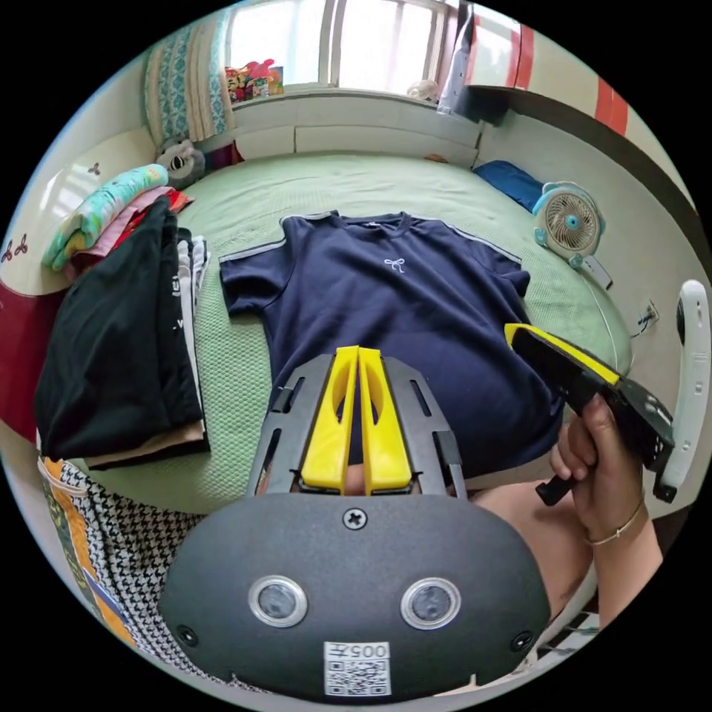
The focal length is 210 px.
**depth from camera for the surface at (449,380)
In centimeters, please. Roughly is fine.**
31

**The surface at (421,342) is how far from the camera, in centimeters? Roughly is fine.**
34

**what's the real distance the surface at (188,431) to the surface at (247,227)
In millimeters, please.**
542

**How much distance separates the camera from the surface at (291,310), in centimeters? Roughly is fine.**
34

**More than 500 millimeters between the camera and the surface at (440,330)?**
no

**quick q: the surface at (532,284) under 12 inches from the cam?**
no

